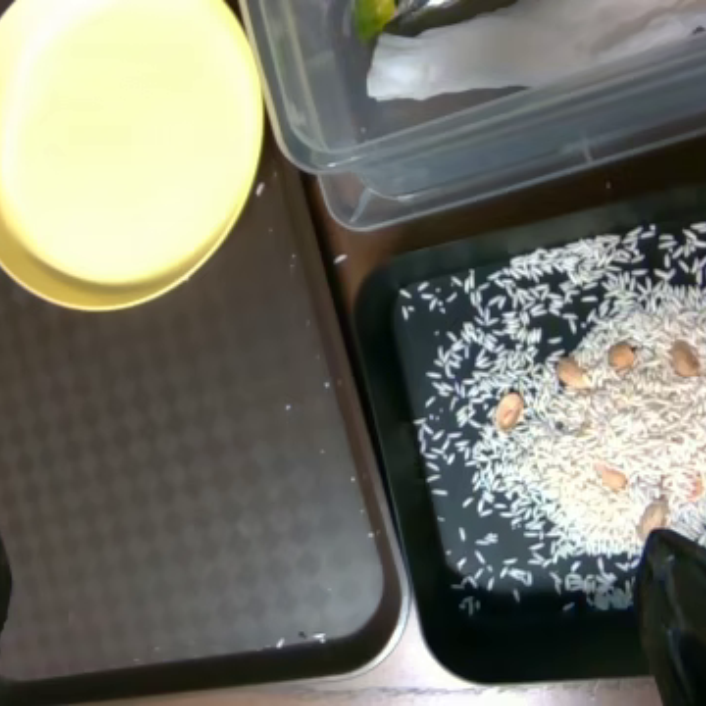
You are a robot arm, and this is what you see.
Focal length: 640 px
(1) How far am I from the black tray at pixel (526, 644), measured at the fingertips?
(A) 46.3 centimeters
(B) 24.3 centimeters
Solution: B
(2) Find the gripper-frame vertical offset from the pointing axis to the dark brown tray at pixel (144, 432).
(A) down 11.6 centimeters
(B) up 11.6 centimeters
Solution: A
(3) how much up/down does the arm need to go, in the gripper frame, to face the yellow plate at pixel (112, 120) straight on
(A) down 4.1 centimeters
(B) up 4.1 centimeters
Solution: B
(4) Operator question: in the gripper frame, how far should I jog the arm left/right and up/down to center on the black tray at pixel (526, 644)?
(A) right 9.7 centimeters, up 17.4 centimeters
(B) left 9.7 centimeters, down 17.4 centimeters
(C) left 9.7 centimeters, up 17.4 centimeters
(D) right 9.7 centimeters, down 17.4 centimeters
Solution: D
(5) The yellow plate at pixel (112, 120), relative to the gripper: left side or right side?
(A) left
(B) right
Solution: A
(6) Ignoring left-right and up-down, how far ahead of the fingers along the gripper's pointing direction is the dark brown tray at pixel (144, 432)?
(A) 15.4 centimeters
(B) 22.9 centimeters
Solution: B
